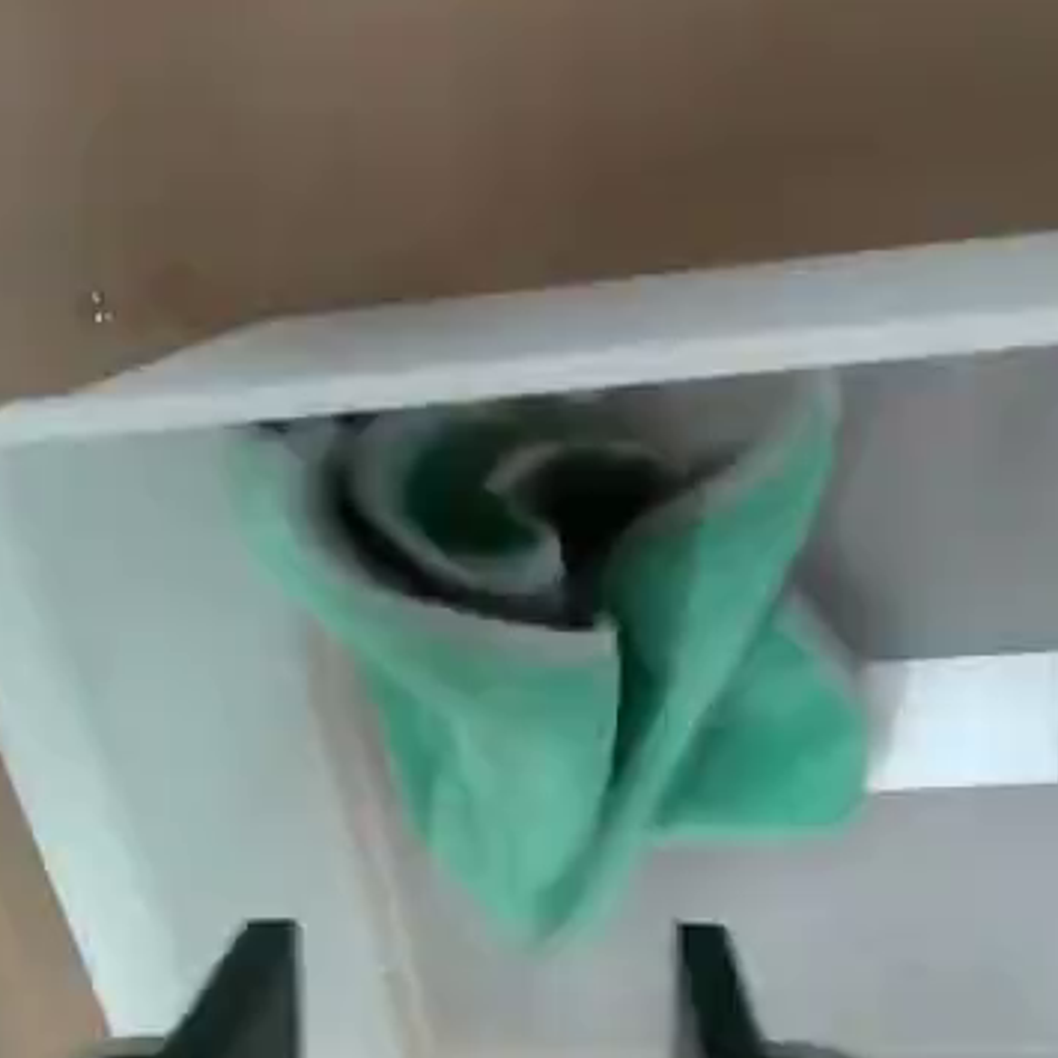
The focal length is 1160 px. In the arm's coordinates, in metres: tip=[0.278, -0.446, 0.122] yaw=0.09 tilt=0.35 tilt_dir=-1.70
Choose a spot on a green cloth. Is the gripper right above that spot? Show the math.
Green cloth: at (621, 678)
Spot straight below the gripper: (540, 707)
Offset right in the picture ≈ 0.014 m
Offset up in the picture ≈ -0.003 m
Picture right, in the arm's axes = (cos(yaw), sin(yaw)) = (cos(0.09), sin(0.09)) = (0.996, 0.090)
Picture up, in the arm's axes = (-sin(yaw), cos(yaw)) = (-0.090, 0.996)
Move = offset right × picture right + offset up × picture up = 0.014 × (0.996, 0.090) + (-0.003) × (-0.090, 0.996) = (0.014, -0.002) m
Goal = tip + move = (0.278, -0.446) + (0.014, -0.002) = (0.292, -0.448) m
Distance to move = √(0.014² + (-0.002)²) = 0.014 m
Lined up (within 0.02 m)? 0.014 < 0.02, so yes
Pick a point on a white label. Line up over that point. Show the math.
White label: at (970, 722)
Spot straight below the gripper: (540, 707)
Offset right in the picture ≈ 0.095 m
Offset up in the picture ≈ -0.035 m
Picture right, in the arm's axes = (cos(yaw), sin(yaw)) = (cos(0.09), sin(0.09)) = (0.996, 0.090)
Picture up, in the arm's axes = (-sin(yaw), cos(yaw)) = (-0.090, 0.996)
Move = offset right × picture right + offset up × picture up = 0.095 × (0.996, 0.090) + (-0.035) × (-0.090, 0.996) = (0.098, -0.026) m
Goal = tip + move = (0.278, -0.446) + (0.098, -0.026) = (0.376, -0.472) m
Distance to move = √(0.098² + (-0.026)²) = 0.101 m
Already lined up (within 0.02 m)? 0.101 ≥ 0.02, so no
